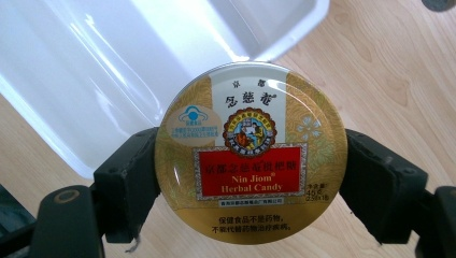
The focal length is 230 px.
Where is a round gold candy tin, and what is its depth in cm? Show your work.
Pixel: (251, 147)
Edges: (251, 62), (251, 243)
Span in the image = 243 - 62 = 181 px
Actual span ≈ 6.2 cm
Distance = focal length × actual span / span in the image = 230 × 6.2 / 181 = 7.9 cm
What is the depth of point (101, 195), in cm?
6.6
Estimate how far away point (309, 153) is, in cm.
7.5
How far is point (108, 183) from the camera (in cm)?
6.4
